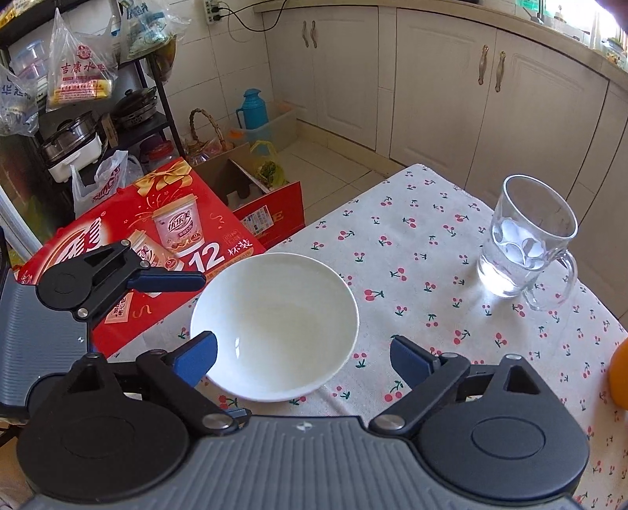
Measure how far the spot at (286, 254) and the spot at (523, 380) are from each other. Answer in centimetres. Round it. Straight line: 18 cm.
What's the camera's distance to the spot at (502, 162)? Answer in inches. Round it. Close to 30 in.
